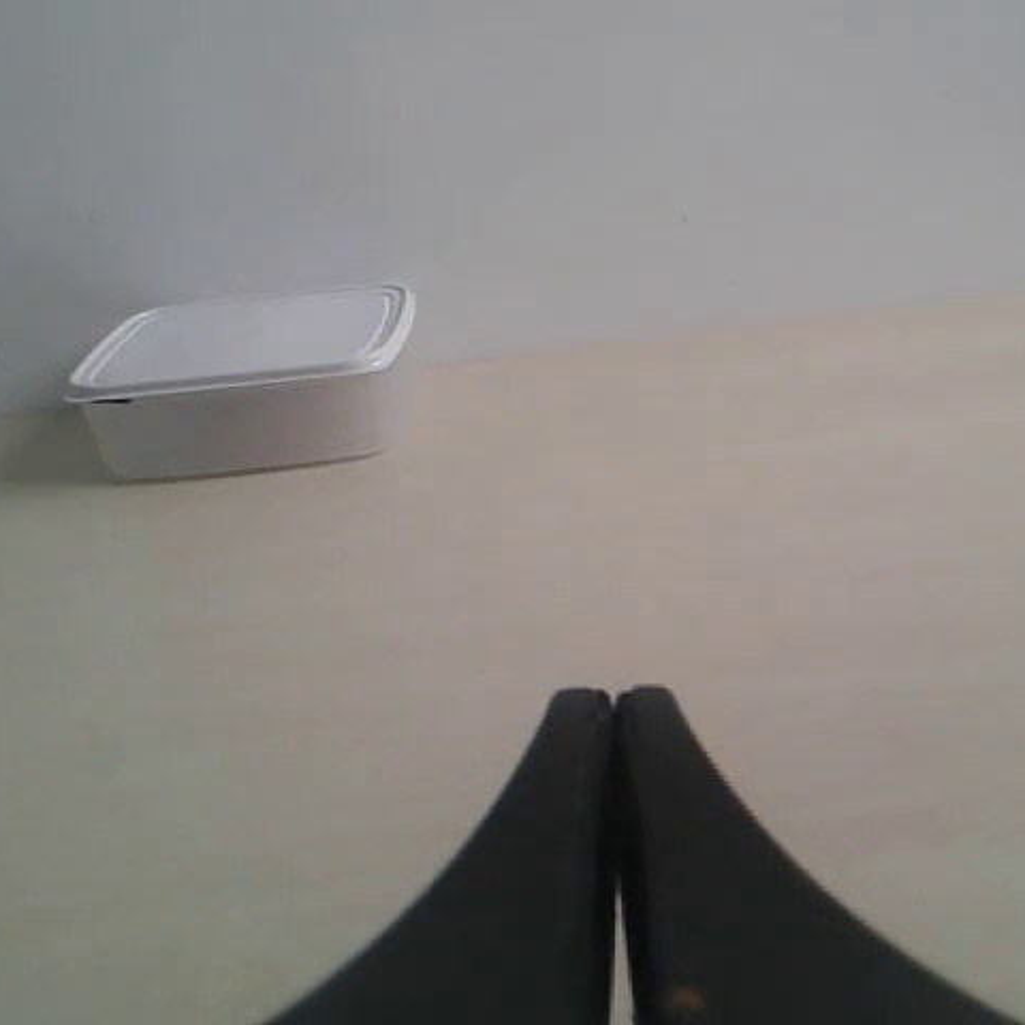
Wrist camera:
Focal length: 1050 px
The container seen at column 242, row 387 has a depth from the camera of 60 centimeters.
The span of the container seen at column 242, row 387 from edge to edge is 18 centimeters.
